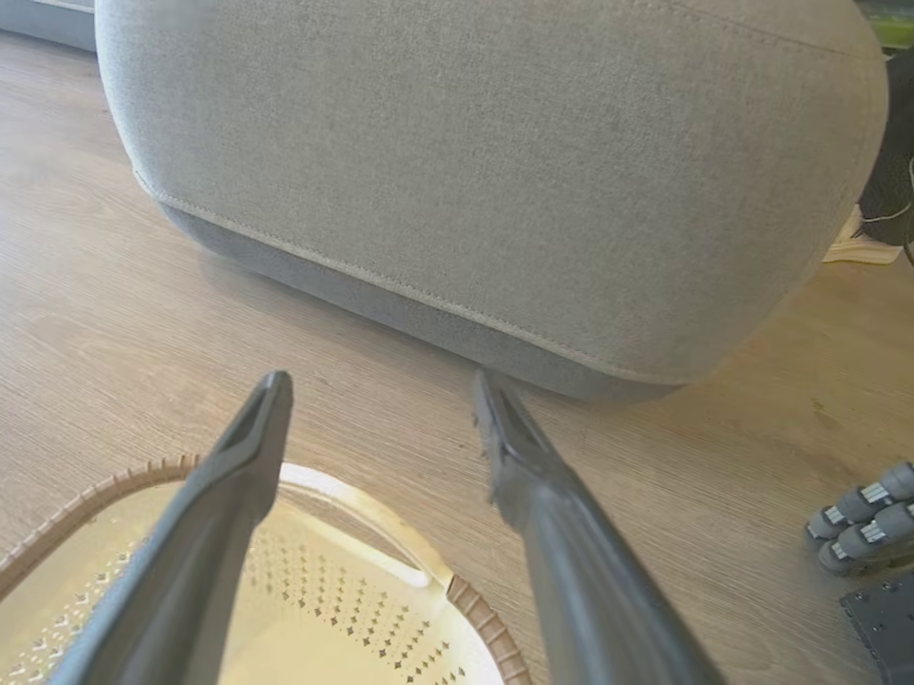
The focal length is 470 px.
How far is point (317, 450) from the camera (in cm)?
40.8
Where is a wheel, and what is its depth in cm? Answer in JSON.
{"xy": [904, 485], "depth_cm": 27.5}
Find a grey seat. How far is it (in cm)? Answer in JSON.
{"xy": [504, 171], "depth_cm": 28.7}
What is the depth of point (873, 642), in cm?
30.1
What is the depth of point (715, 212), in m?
0.254
